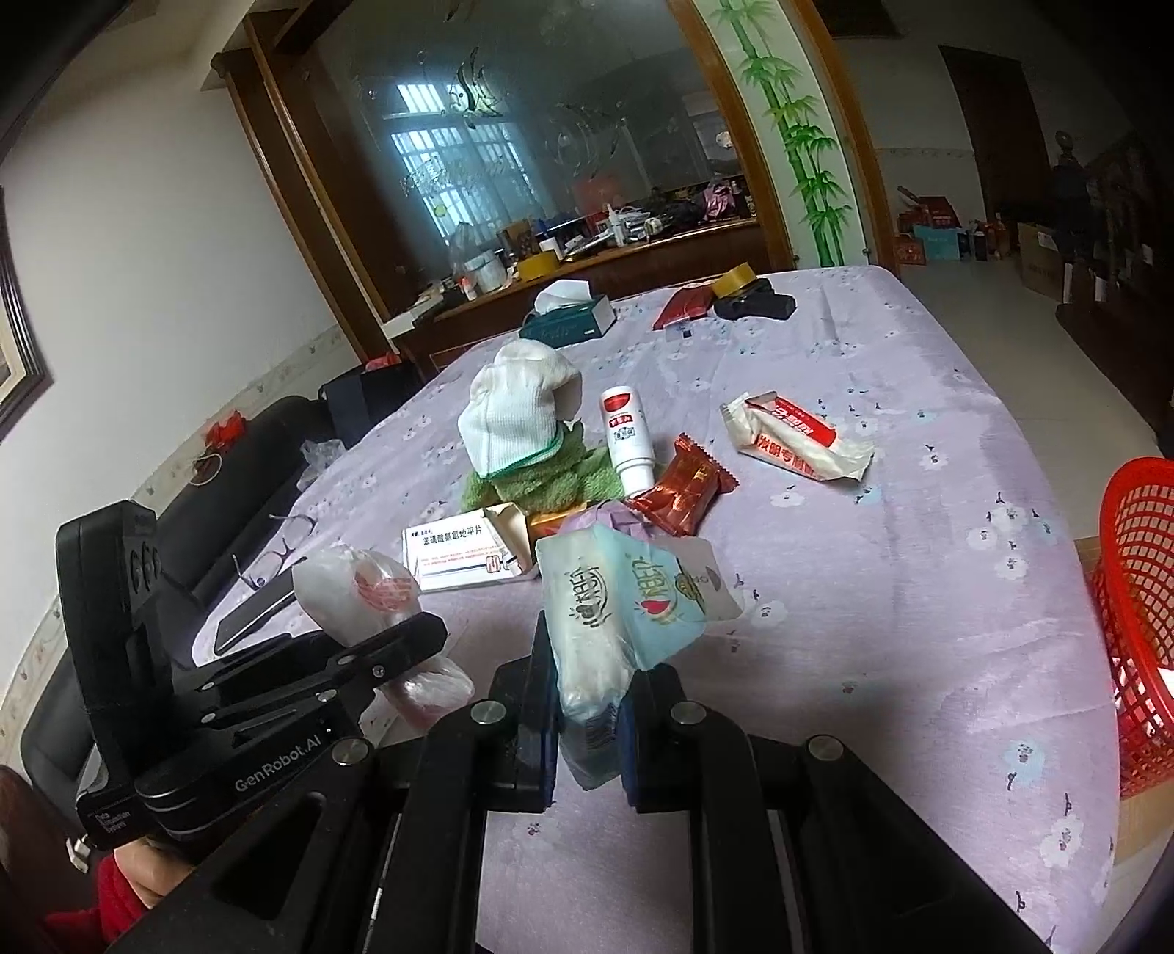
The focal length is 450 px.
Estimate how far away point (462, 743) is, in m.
0.069
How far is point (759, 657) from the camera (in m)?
0.195
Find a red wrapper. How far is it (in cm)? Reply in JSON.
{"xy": [695, 478], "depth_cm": 27.5}
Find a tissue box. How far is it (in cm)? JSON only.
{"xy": [572, 323], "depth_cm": 68.3}
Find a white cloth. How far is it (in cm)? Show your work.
Location: (519, 398)
Endpoints: (482, 477), (550, 348)
Size in pixels = √((550 - 482)² + (477 - 348)²) = 146 px
Physical size ≈ 9.0 cm
Distance from the camera = focal length · physical size / size in pixels = 450 · 9.0 / 146 = 27.7 cm
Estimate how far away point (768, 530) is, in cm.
25.5
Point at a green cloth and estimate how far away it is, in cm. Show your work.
Location: (580, 475)
Endpoints: (464, 489), (609, 458)
Size in pixels = √((609 - 464)² + (489 - 458)²) = 148 px
Physical size ≈ 10.8 cm
Distance from the camera = focal length · physical size / size in pixels = 450 · 10.8 / 148 = 32.8 cm
